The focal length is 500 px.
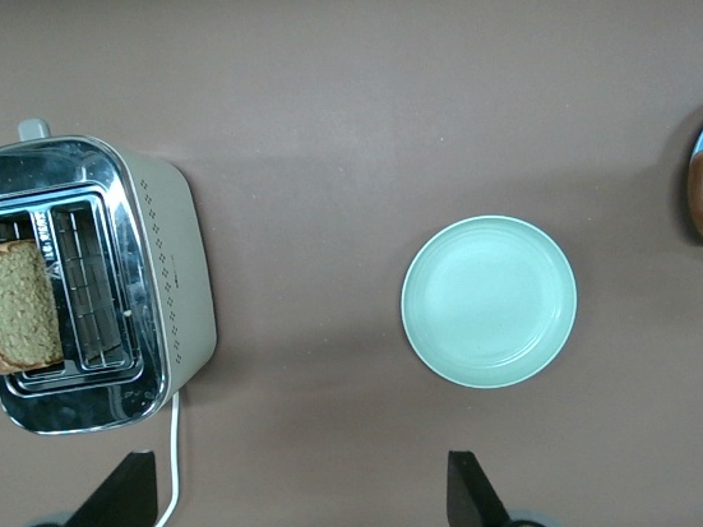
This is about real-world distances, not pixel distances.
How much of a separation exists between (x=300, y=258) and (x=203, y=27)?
285 mm

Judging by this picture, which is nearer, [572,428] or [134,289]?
[134,289]

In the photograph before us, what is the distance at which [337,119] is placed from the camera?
570 mm

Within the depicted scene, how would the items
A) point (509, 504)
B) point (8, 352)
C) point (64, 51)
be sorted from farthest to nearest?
point (509, 504) > point (64, 51) > point (8, 352)

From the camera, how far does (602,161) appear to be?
0.576 meters

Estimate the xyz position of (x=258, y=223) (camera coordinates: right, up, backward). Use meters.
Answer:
(-0.110, 0.046, -0.578)

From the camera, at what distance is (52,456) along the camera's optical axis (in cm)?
59.8

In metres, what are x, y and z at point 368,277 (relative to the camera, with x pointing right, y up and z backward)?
(0.019, -0.017, -0.584)

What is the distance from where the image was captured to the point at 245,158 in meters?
0.572

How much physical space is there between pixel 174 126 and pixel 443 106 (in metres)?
0.311

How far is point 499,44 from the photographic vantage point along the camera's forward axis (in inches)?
22.24

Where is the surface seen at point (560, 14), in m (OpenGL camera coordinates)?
(0.233, 0.278, -0.563)

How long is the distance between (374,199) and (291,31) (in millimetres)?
212

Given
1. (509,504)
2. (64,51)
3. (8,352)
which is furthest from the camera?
(509,504)

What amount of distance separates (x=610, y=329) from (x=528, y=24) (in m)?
0.364

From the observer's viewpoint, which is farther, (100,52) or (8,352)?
(100,52)

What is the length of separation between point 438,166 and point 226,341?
0.324 m

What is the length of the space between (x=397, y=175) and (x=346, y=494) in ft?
1.292

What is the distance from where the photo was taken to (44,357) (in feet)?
1.328

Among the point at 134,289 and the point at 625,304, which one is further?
the point at 625,304

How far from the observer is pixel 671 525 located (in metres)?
0.612

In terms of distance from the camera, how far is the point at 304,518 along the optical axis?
23.92 inches

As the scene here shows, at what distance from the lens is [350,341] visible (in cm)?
59.0
